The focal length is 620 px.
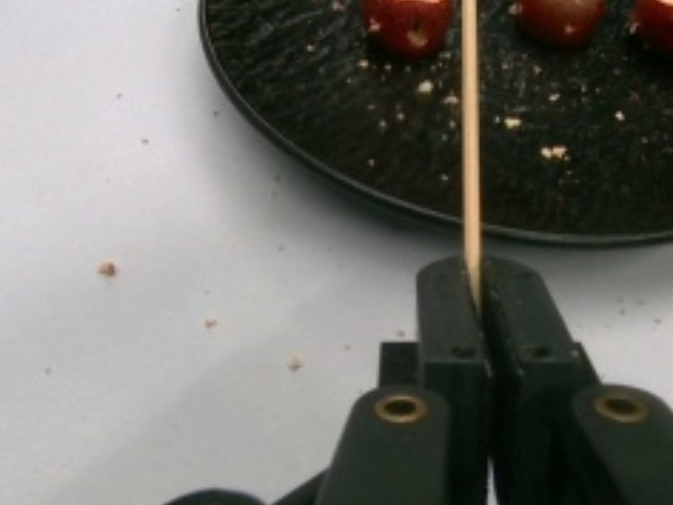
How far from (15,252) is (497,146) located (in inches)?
5.26

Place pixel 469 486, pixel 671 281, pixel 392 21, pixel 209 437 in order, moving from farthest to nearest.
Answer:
pixel 392 21, pixel 671 281, pixel 209 437, pixel 469 486

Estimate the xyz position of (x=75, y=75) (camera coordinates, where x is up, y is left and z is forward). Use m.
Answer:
(0.058, 0.084, 0.215)

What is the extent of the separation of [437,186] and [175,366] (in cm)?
7.8

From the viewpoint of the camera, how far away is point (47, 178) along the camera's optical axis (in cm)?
18.7

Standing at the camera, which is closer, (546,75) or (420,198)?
(420,198)

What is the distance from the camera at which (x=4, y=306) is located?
0.161 meters

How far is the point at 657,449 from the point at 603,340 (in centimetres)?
9.9

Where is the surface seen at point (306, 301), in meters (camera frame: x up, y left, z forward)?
(-0.012, 0.007, 0.160)

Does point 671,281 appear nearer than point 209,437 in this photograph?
No

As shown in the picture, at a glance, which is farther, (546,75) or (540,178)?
(546,75)

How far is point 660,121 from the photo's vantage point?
0.184 meters

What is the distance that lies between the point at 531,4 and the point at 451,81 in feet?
0.136

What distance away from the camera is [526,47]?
0.211 metres

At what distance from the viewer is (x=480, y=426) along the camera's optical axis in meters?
0.076

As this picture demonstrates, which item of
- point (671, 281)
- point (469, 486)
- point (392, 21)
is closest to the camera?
point (469, 486)

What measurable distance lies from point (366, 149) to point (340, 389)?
64 mm

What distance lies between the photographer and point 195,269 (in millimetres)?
167

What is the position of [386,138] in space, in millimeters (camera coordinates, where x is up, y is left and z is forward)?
(32, -14, 174)

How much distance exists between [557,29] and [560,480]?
175 millimetres

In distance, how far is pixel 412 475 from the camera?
0.059 metres

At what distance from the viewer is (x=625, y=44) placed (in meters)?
0.211

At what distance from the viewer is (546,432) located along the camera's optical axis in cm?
7.3
